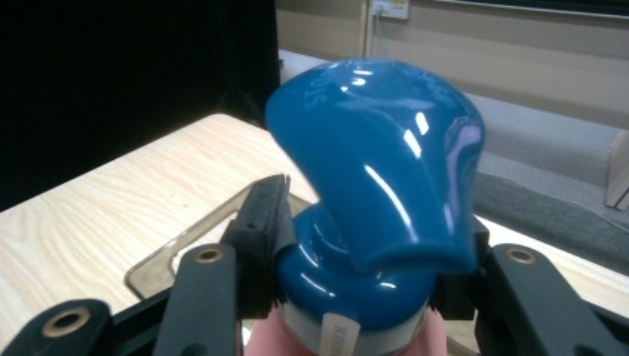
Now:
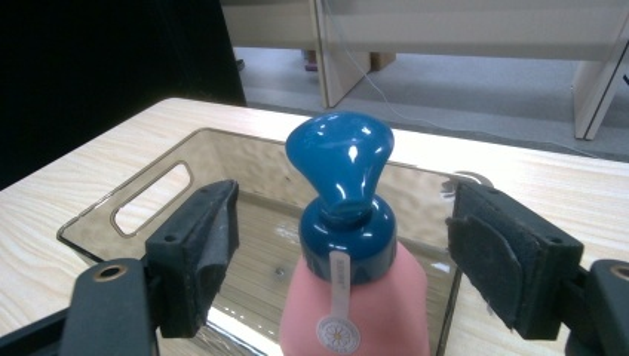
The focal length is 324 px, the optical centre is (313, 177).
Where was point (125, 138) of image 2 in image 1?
[174, 152]
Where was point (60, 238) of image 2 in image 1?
[126, 282]
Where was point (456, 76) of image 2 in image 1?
[492, 116]
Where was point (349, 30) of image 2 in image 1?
[394, 55]
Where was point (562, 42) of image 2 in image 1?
[611, 108]
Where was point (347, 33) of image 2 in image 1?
[392, 58]
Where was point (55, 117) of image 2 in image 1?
[103, 100]
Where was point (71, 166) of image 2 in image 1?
[123, 173]
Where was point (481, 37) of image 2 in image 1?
[527, 88]
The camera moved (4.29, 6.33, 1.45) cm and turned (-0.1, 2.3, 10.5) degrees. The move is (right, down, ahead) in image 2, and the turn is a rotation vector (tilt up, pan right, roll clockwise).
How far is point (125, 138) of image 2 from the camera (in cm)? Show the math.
In image 1: (174, 152)
Lens distortion: small
Without the rotation = (174, 152) rotated by (0.1, -2.3, -10.5) degrees = (156, 178)
Shift in y = 178 − 138 = 40 px
Pixels from centre = 178 − 177 = 1 px
Depth = (focal length × move down − pixels from centre × move ahead) / shift = (324 × 6.33 − 1 × 1.45) / 40 = (2050.92 − 1.45) / 40 = 2049.47 / 40 = 51.2 cm
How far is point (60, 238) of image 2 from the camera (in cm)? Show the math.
In image 1: (126, 282)
Lens distortion: small
Without the rotation = (126, 282) rotated by (0.1, -2.3, -10.5) degrees = (131, 318)
Shift in y = 318 − 238 = 80 px
Pixels from centre = 318 − 177 = 141 px
Depth = (focal length × move down − pixels from centre × move ahead) / shift = (324 × 6.33 − 141 × 1.45) / 80 = (2050.92 − 204.45) / 80 = 1846.47 / 80 = 23.1 cm
